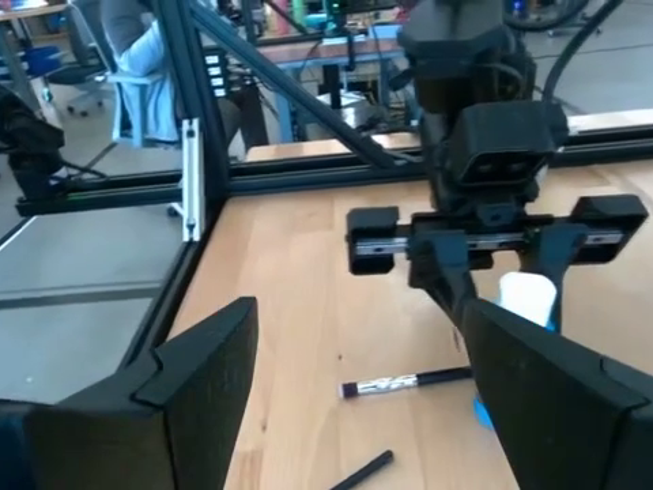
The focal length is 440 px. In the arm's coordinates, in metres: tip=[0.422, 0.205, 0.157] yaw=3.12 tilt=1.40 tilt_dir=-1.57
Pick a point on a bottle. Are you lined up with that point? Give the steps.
Bottle: pixel (527, 290)
Going straight down, the gripper lands: below the picture
Gap right in the picture ~ 0.083 m
Gap up in the picture ~ 0.095 m
Picture right, in the arm's axes = (cos(yaw), sin(yaw)) = (cos(3.12), sin(3.12)) = (-1.000, 0.022)
Picture up, in the arm's axes = (-sin(yaw), cos(yaw)) = (-0.022, -1.000)
Move = gap right * picture right + gap up * picture up = 0.083 * (-1.000, 0.022) + 0.095 * (-0.022, -1.000) = (-0.085, -0.093) m
New position = tip + move = (0.422, 0.205) + (-0.085, -0.093) = (0.337, 0.112) m
Length of the move = sqrt((-0.085)**2 + (-0.093)**2) = 0.126 m
Lined up (within 0.02 m)? 0.126 >= 0.02, so no
